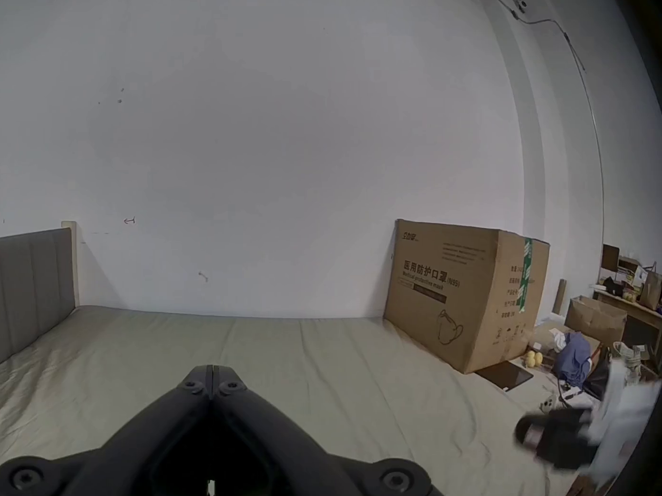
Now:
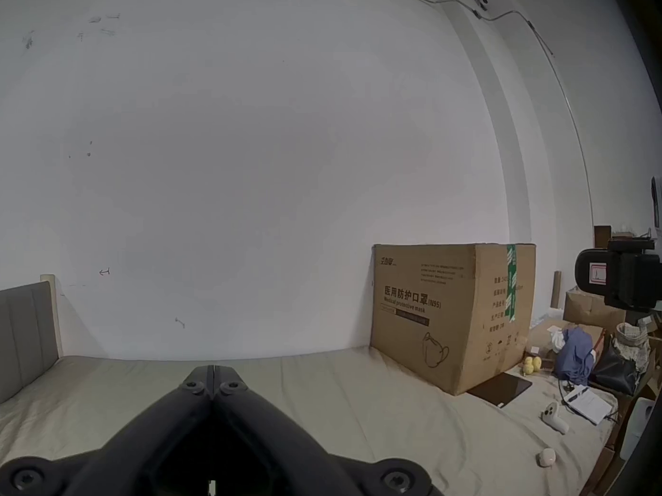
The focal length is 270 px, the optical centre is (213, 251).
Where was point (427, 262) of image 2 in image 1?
[449, 241]
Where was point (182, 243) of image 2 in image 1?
[212, 196]
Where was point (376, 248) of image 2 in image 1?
[399, 222]
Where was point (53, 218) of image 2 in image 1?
[78, 164]
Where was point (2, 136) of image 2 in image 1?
[26, 81]
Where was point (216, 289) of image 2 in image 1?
[242, 245]
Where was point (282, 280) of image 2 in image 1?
[307, 243]
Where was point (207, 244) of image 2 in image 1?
[237, 199]
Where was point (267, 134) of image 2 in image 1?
[304, 97]
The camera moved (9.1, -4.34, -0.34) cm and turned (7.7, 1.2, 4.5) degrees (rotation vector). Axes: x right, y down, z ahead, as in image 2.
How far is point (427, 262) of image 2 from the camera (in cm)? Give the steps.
Same point in image 1: (449, 241)
Lens distortion: too large to triangulate
Depth ≈ 78.8 cm
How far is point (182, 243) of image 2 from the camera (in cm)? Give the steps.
Same point in image 1: (212, 196)
Lens distortion: small
Without the rotation = (212, 196) rotated by (-7.7, -1.2, -4.5) degrees = (204, 233)
Disparity in x = 204 - 182 = 22 px
Pixels from centre = 204 - 213 = -9 px
Depth = (focal length * move right - pixels from centre * move ahead) / disparity = (270 * 9.1 - (-9) * (-0.34)) / 22 = (2457 - 3.06) / 22 = 2453.94 / 22 = 111.5 cm
